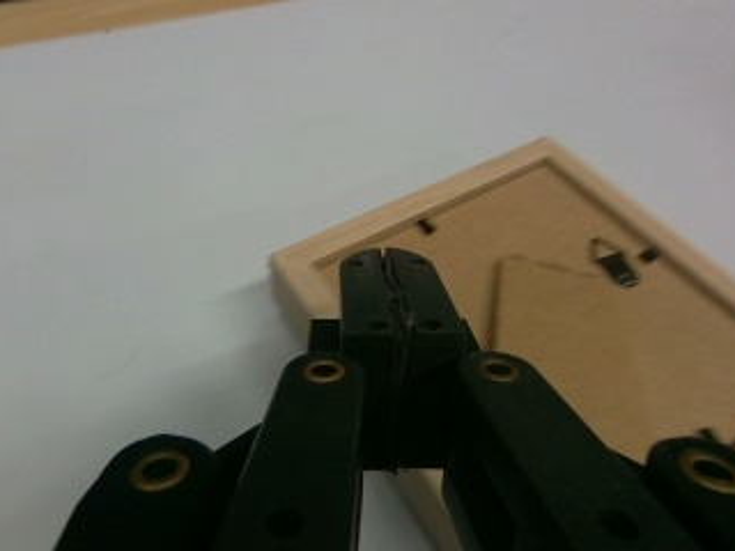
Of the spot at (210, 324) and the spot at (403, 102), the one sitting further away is the spot at (403, 102).
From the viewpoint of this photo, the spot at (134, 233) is 7 inches away.
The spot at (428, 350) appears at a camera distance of 3 inches.
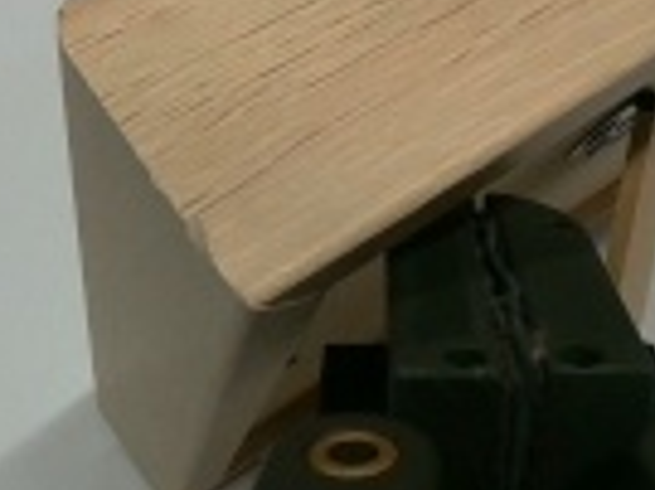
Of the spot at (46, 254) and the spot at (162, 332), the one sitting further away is the spot at (46, 254).
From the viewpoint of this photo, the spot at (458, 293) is 3 inches away.
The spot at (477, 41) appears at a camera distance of 3 inches.
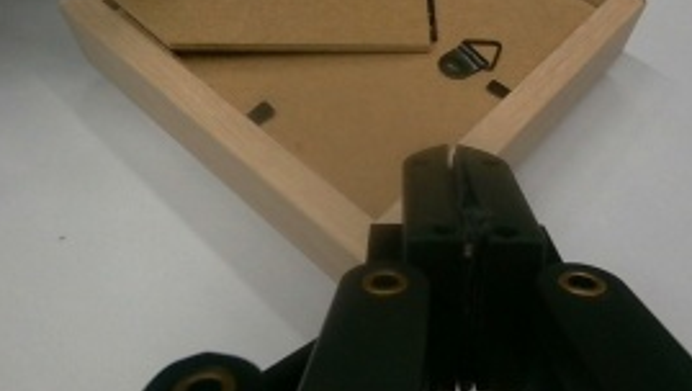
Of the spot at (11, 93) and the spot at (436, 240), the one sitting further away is the spot at (11, 93).
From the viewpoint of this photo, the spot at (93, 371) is 5 inches away.
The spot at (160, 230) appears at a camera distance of 6 inches.
